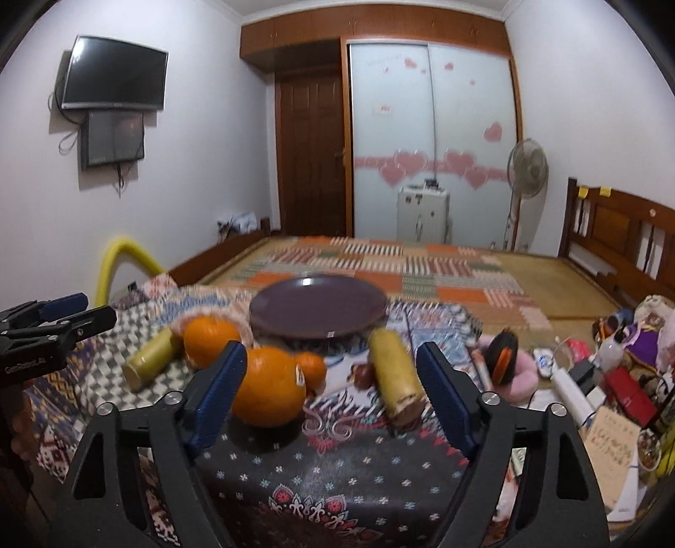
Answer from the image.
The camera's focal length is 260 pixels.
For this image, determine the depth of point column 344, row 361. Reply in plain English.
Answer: By my estimate, point column 344, row 361 is 28.1 cm from the camera.
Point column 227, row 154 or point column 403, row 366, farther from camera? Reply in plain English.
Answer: Comparing point column 403, row 366 and point column 227, row 154, the more distant object is point column 227, row 154.
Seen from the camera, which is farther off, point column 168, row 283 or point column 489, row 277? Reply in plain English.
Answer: Of the two, point column 168, row 283 and point column 489, row 277, the farther is point column 489, row 277.
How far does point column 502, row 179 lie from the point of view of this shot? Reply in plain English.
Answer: Point column 502, row 179 has a depth from the camera of 174.7 cm.
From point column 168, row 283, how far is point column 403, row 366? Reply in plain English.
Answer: Measured in 3D, the distance from point column 168, row 283 to point column 403, row 366 is 81.9 cm.
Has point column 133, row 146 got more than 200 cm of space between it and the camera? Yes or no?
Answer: no
